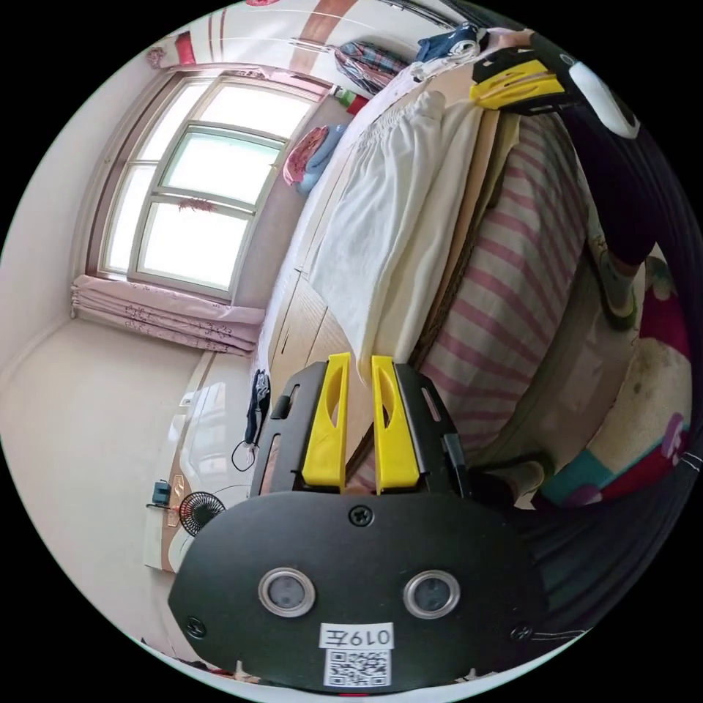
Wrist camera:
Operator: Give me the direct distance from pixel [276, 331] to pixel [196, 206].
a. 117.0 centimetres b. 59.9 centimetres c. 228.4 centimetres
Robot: c. 228.4 centimetres
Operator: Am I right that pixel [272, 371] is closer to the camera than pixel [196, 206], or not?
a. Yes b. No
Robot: a. Yes
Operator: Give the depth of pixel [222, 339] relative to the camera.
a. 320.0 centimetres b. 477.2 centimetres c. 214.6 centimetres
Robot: c. 214.6 centimetres
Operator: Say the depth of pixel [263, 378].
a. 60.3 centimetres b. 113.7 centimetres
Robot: b. 113.7 centimetres
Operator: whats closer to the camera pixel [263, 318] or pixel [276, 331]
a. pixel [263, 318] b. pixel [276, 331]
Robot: b. pixel [276, 331]
